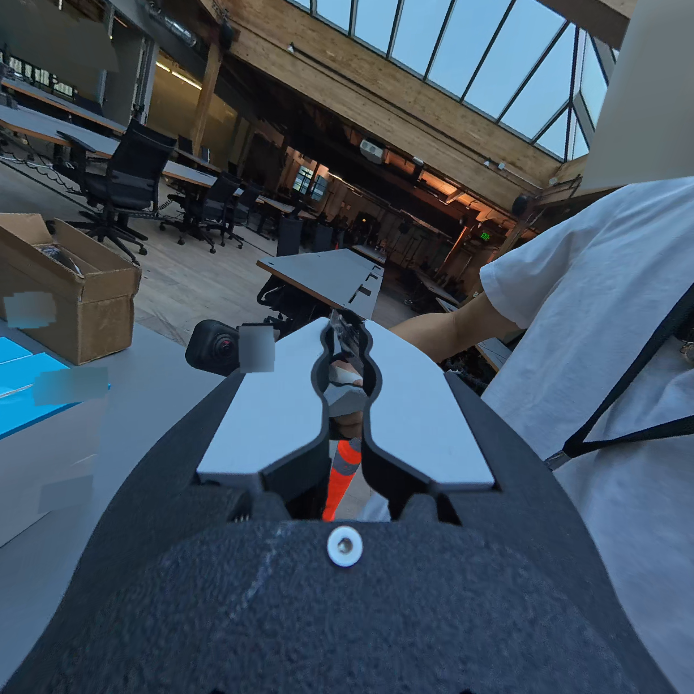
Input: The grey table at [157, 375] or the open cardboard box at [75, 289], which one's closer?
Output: The open cardboard box.
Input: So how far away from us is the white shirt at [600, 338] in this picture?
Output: About 25.8 centimetres.
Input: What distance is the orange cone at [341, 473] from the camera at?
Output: About 106.6 centimetres.
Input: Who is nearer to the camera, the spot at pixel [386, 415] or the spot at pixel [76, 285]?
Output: The spot at pixel [386, 415].
